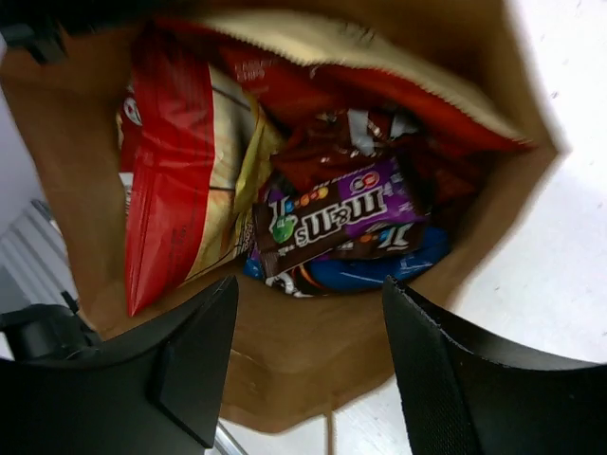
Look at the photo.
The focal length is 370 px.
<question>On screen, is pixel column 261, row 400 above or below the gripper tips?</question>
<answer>Below.</answer>
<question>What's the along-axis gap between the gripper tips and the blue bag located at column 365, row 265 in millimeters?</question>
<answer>63 millimetres.</answer>
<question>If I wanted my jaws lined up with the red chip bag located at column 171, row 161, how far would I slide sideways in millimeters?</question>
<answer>77 millimetres to the left.</answer>
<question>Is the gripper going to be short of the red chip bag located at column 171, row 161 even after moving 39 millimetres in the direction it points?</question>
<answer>Yes.</answer>
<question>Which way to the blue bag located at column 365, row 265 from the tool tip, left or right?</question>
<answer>Right.</answer>
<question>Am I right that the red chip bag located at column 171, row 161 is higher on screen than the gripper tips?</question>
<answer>Yes.</answer>
